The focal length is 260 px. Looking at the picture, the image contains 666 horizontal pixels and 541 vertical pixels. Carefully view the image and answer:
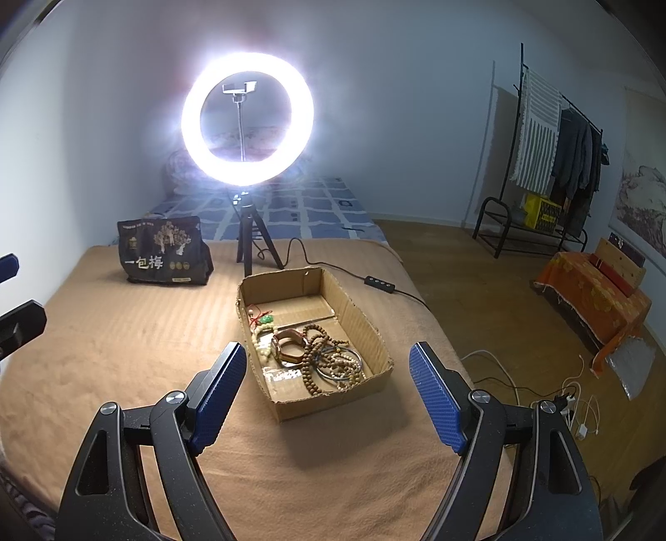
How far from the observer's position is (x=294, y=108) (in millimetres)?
365

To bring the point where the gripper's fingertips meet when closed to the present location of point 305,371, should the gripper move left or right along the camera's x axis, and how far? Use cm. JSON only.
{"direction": "left", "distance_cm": 3.3}

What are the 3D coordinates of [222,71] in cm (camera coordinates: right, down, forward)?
(-18.9, -36.6, 31.9)

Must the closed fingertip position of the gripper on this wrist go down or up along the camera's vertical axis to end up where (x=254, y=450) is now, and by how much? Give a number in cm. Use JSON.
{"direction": "down", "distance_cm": 17.5}

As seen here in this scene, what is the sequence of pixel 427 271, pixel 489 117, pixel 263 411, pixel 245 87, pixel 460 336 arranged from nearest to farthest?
pixel 263 411
pixel 245 87
pixel 460 336
pixel 427 271
pixel 489 117

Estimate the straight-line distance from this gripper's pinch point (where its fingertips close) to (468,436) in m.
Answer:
0.08

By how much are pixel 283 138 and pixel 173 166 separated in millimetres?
967

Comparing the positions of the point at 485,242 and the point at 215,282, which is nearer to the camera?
the point at 215,282

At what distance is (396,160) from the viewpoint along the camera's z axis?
5.444ft

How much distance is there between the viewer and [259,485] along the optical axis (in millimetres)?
212

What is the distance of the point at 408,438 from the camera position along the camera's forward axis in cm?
27.7

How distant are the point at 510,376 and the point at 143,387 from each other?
3.503 feet

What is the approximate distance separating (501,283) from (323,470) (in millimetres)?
1465

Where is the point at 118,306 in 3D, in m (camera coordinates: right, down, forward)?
(-0.457, 0.065, 0.416)

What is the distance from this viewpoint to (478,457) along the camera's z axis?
0.157 ft

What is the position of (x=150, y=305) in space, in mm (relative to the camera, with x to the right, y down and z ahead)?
(-371, 59, 439)

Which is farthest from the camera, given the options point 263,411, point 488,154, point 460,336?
point 488,154

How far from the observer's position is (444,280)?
126.2 cm

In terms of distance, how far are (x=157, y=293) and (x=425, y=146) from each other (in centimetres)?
186.1

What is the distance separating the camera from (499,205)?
1.70 metres

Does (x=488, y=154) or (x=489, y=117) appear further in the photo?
(x=488, y=154)

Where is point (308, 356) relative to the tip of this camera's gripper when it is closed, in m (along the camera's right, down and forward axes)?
(-0.029, 0.077, 0.226)

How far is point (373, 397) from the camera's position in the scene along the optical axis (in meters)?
0.33

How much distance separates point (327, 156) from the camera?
5.250 feet

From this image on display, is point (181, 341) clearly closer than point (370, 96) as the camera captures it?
Yes

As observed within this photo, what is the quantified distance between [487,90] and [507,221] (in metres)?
1.10

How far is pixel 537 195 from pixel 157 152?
100.29 inches
